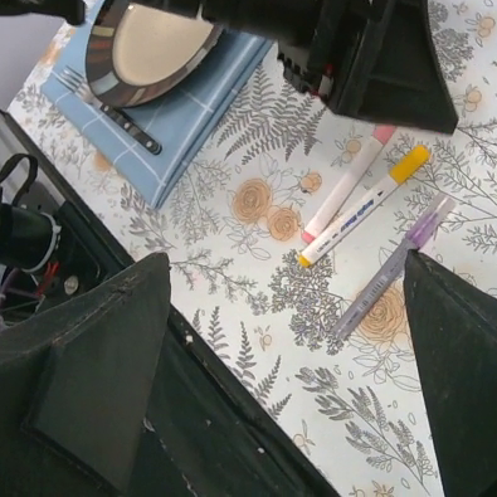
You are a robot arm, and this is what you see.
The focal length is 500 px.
(1) Are my jaws positioned on the right of the pale white plastic marker pen at 415,157?
A) No
B) Yes
Solution: A) No
(2) Assuming the camera doesn't move, which way should the white-pink pen at 376,139 be pushed sideways so it sits in the horizontal centre of the image?
A) right
B) left
Solution: B) left
(3) Would the purple pen at 422,232 need to move right or left in this photo to end up aligned with the gripper?
A) left
B) right
Solution: A) left
(4) Quick one: in the image, is the purple pen at 422,232 down or up from the pale white plastic marker pen at 415,157?
A) down
B) up
Solution: A) down
(5) Assuming the white-pink pen at 376,139 stays put, should the purple pen at 422,232 be carried down or up in the picture to reach it?
A) down
B) up
Solution: B) up
